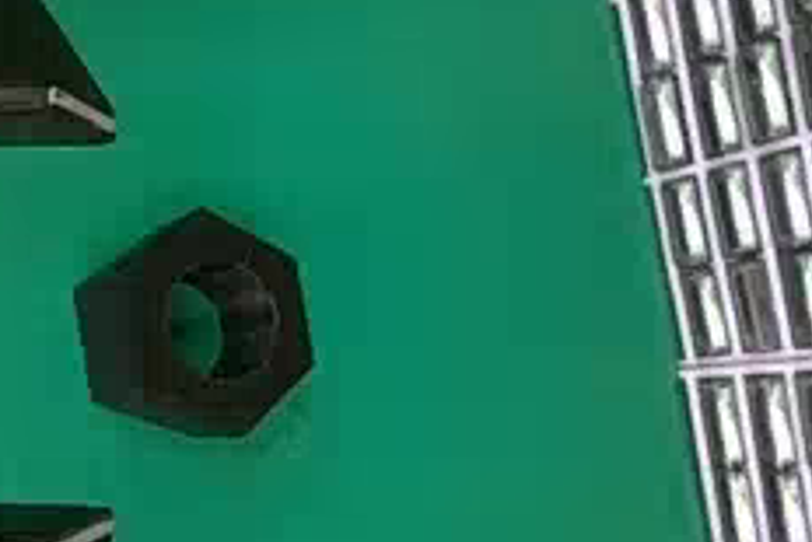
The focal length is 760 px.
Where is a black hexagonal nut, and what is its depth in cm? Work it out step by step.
Pixel: (204, 253)
Endpoints: (86, 345), (304, 309)
Size in the image = √((304 - 86)² + (345 - 309)²) = 221 px
Actual size ≈ 9.2 cm
Distance = focal length × actual size / size in the image = 760 × 9.2 / 221 = 31.6 cm
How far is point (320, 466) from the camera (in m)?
0.396
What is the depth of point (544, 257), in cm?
54.4
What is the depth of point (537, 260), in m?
0.538
